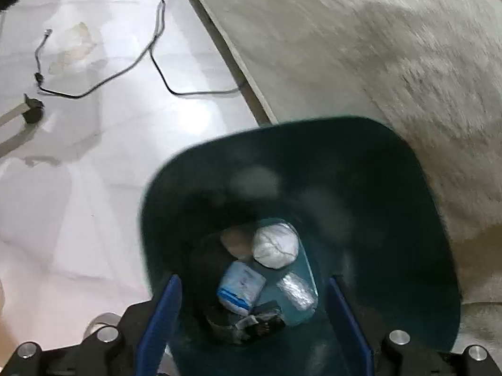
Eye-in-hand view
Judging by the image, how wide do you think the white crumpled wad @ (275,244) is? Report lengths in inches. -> about 2.9 in
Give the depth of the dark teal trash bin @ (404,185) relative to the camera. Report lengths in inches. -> about 8.9 in
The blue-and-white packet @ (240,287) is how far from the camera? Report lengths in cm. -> about 40.1 cm
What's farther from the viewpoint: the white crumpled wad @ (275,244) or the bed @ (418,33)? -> the white crumpled wad
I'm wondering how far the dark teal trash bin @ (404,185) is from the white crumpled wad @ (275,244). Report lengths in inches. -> about 9.3 in
